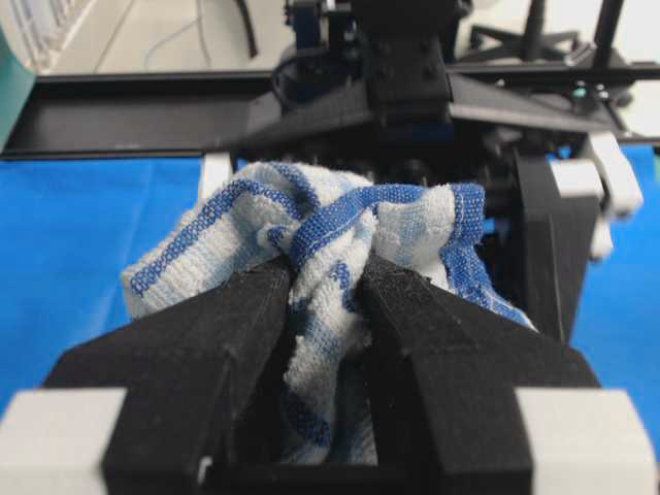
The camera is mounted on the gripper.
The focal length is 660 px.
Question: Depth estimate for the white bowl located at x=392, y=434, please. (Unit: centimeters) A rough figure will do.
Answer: not found

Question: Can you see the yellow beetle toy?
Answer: no

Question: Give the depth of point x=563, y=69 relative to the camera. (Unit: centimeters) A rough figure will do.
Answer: 80 centimetres

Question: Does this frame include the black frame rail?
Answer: yes

